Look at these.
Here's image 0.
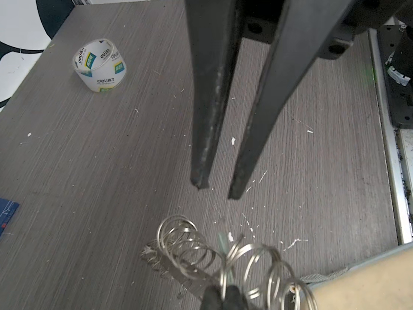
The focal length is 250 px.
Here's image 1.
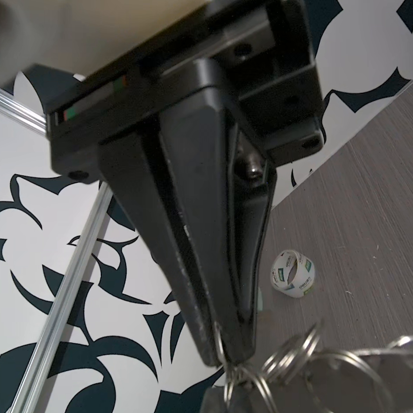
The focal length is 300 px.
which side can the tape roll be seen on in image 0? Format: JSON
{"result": "left"}

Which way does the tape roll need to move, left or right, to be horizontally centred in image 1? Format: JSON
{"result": "left"}

